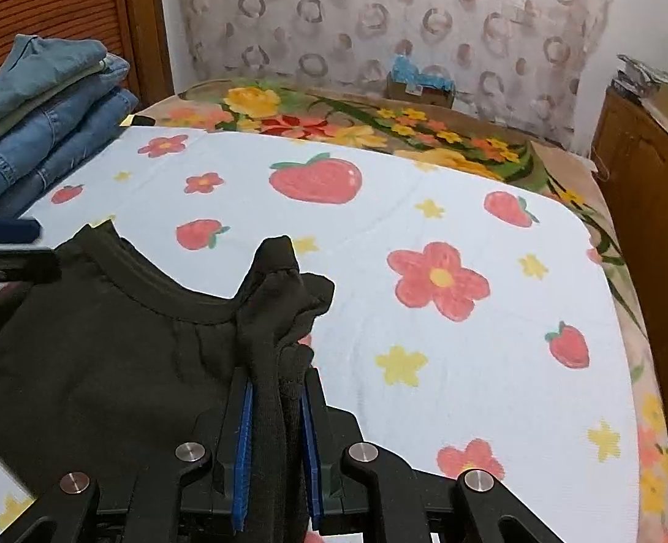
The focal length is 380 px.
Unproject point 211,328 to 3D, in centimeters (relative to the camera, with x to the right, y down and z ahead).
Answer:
(-5.9, 2.8, 18.2)

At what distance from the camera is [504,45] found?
1.513 metres

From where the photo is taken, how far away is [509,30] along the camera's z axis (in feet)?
4.779

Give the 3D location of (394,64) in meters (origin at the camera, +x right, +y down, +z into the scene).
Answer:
(0.330, -1.026, 1.746)

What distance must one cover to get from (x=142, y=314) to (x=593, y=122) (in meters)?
2.179

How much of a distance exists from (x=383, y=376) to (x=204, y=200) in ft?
0.662

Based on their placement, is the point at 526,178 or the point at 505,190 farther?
the point at 526,178

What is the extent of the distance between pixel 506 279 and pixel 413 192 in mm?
112

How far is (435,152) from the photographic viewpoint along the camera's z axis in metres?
1.032

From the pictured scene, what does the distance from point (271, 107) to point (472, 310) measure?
112.0 cm

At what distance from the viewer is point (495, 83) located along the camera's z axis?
1647 mm

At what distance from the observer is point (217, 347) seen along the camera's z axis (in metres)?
0.174

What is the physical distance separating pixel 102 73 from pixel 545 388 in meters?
0.505

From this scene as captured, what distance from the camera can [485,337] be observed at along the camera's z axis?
8.65 inches

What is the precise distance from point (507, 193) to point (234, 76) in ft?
6.706

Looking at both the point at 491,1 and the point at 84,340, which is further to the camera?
the point at 491,1

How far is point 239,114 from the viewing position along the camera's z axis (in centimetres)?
111.2

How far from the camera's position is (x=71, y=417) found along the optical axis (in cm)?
14.6

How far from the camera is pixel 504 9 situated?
55.05 inches

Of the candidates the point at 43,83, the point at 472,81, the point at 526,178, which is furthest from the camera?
the point at 472,81

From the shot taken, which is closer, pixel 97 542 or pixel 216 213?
pixel 97 542

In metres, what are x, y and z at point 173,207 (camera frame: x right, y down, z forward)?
(-0.128, -0.053, 0.296)

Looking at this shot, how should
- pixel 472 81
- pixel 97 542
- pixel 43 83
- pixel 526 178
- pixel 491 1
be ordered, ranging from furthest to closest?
pixel 472 81 > pixel 491 1 > pixel 526 178 > pixel 43 83 > pixel 97 542
